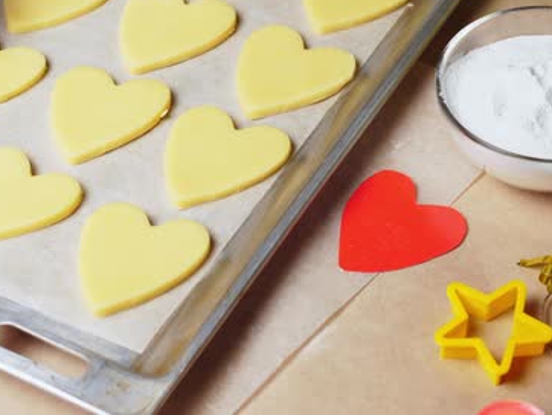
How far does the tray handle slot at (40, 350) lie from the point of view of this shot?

0.828 m

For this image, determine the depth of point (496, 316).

0.813 m

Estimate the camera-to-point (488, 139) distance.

0.846 m

